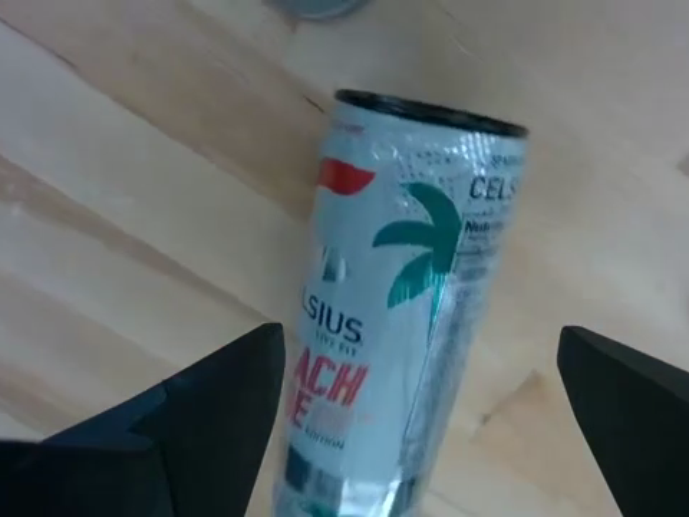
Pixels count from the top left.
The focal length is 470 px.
> In the wrist view, how should the gripper be shifted to sit in line with the can near (422, 164)? Roughly is fine. Say it as you would aloud.
Zero centimetres to the left and four centimetres up
> distance from camera to the can near (422, 164)? Roughly is fine. Say it as you would aloud.
Eleven centimetres
